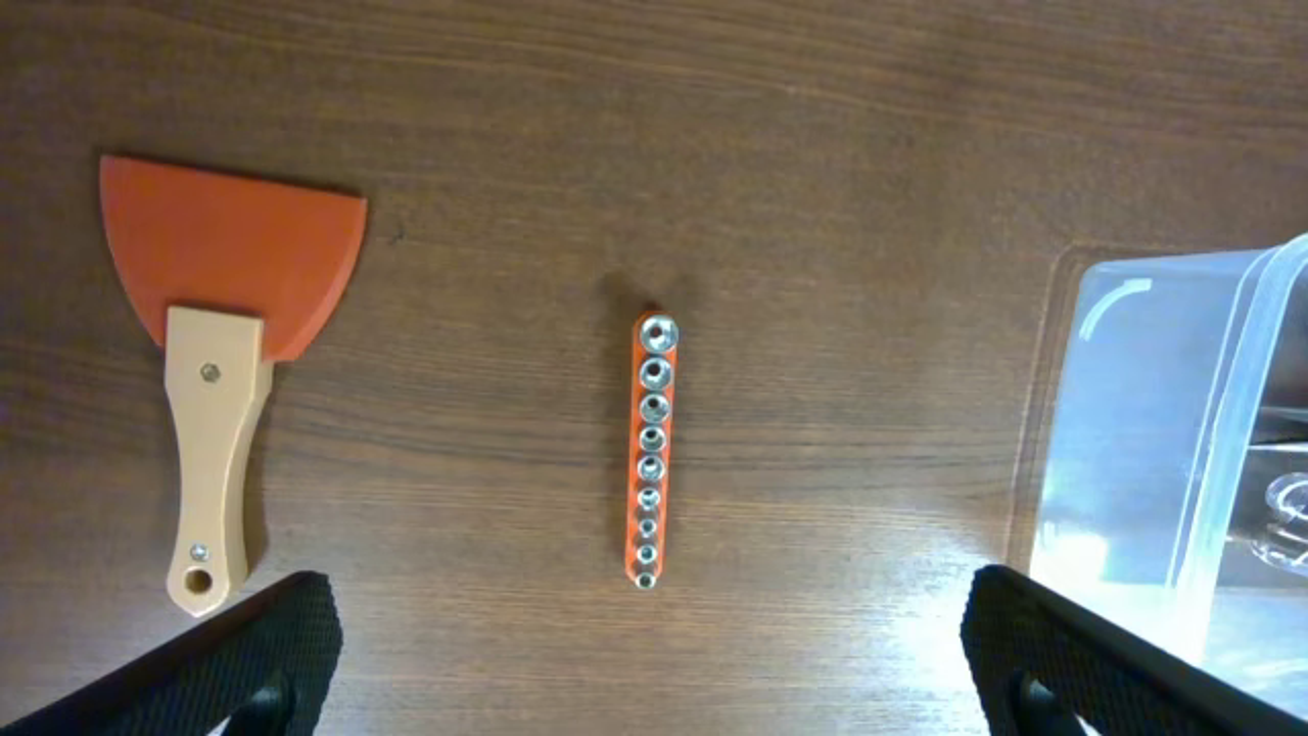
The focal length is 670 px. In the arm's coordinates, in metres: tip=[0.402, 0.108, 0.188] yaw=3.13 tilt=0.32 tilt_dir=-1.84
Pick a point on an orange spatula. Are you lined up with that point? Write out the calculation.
Orange spatula: at (234, 246)
Spot straight below the gripper: (615, 379)
Offset right in the image ≈ -0.150 m
Offset up in the image ≈ 0.055 m
Image right, in the arm's axes = (cos(yaw), sin(yaw)) = (cos(3.13), sin(3.13)) = (-1.000, 0.012)
Image up, in the arm's axes = (-sin(yaw), cos(yaw)) = (-0.012, -1.000)
Move = offset right · image right + offset up · image up = -0.150 · (-1.000, 0.012) + 0.055 · (-0.012, -1.000) = (0.149, -0.057) m
Goal = tip + move = (0.402, 0.108) + (0.149, -0.057) = (0.551, 0.051) m
Distance to move = √(0.149² + (-0.057)²) = 0.160 m
Lined up (within 0.02 m)? 0.160 ≥ 0.02, so no
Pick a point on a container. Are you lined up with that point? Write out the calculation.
Container: at (1165, 520)
Spot straight below the gripper: (615, 379)
Offset right in the image ≈ 0.275 m
Offset up in the image ≈ -0.074 m
Image right, in the arm's axes = (cos(yaw), sin(yaw)) = (cos(3.13), sin(3.13)) = (-1.000, 0.012)
Image up, in the arm's axes = (-sin(yaw), cos(yaw)) = (-0.012, -1.000)
Move = offset right · image right + offset up · image up = 0.275 · (-1.000, 0.012) + (-0.074) · (-0.012, -1.000) = (-0.274, 0.077) m
Goal = tip + move = (0.402, 0.108) + (-0.274, 0.077) = (0.128, 0.185) m
Distance to move = √((-0.274)² + 0.077²) = 0.285 m
Lined up (within 0.02 m)? 0.285 ≥ 0.02, so no
